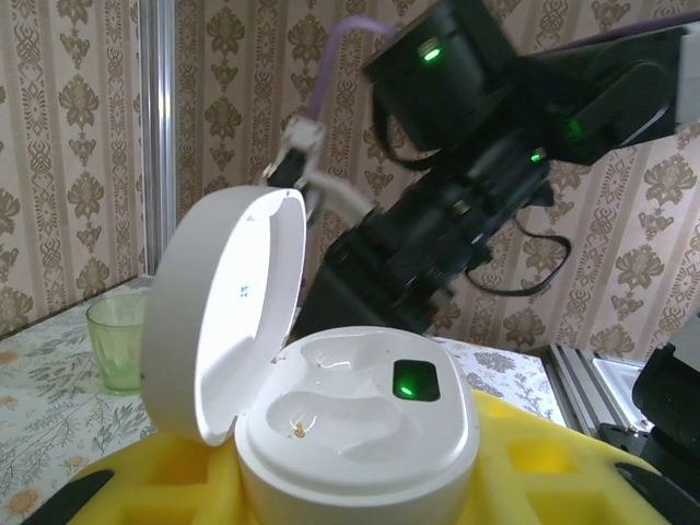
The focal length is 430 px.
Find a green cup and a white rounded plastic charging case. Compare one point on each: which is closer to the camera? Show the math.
Green cup: pixel (111, 327), depth ≈ 42.6 cm
White rounded plastic charging case: pixel (336, 451), depth ≈ 6.0 cm
Comparison: 6.0 < 42.6
Answer: white rounded plastic charging case
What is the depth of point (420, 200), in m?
0.237
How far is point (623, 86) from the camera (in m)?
0.217
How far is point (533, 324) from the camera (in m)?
0.712
